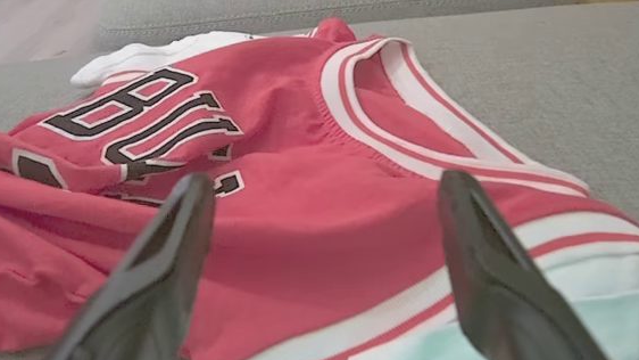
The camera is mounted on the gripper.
Using depth, how far is the point at (497, 89) from the garment at (317, 259)?
177 millimetres

Using depth, how far is the point at (611, 256) from the point at (507, 125)?
118 millimetres

Using depth, how far is the point at (503, 26) from the point at (625, 275)?
268 millimetres

Using depth, how far is the point at (488, 322) from the point at (625, 75)?
292 millimetres

How far back from the lens is the garment at (317, 259)?
195 millimetres

How do the point at (625, 275) and the point at (497, 89) compare, which is closer to the camera?
The point at (625, 275)

Let me know the depth of the point at (503, 26).
400 millimetres

